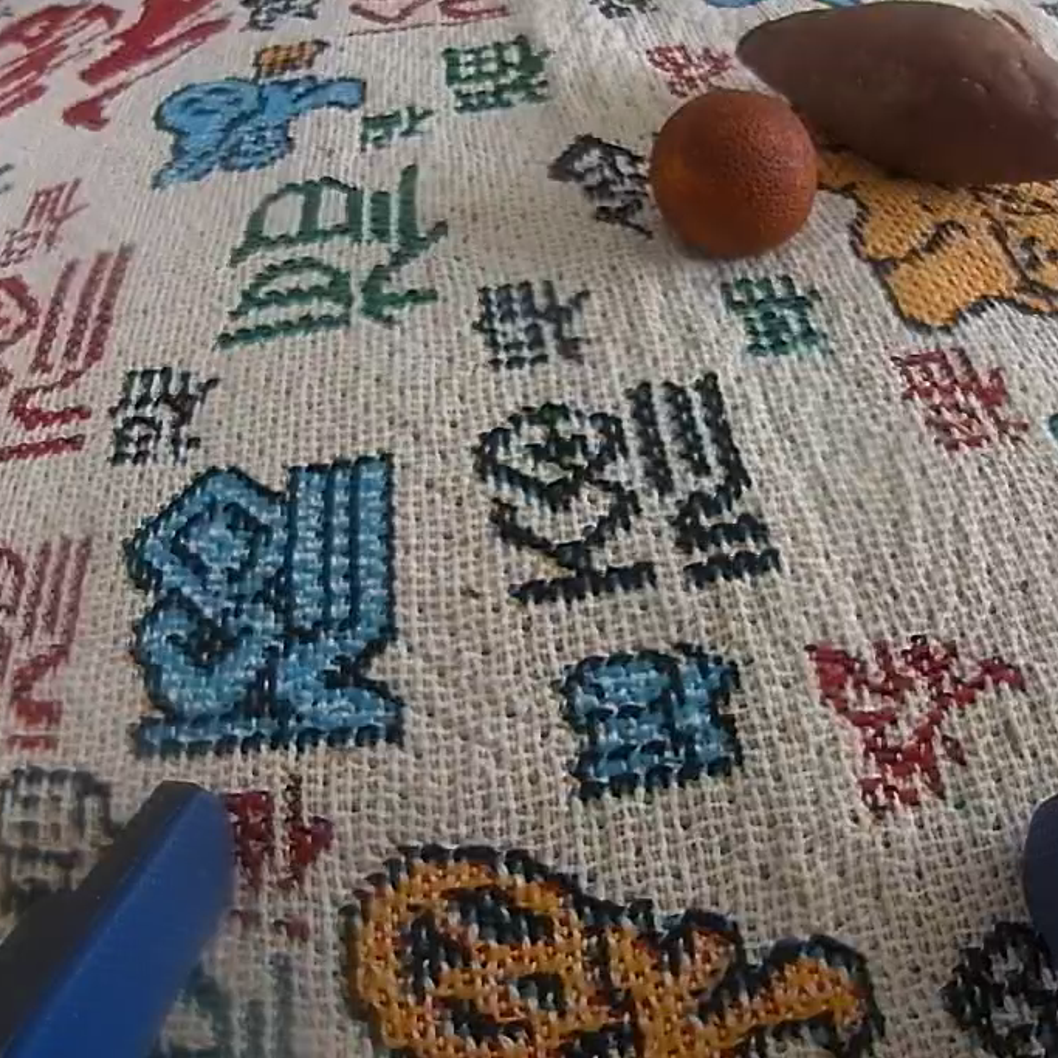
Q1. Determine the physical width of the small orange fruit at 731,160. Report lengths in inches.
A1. Around 1.2 in, I'd say.

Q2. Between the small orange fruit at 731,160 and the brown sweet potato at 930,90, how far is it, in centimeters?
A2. About 5.1 cm, straight-line.

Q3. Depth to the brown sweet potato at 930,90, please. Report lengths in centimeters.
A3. The camera is 17.2 cm from the brown sweet potato at 930,90.

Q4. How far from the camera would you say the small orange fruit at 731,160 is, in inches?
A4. 6.3 in from the camera.

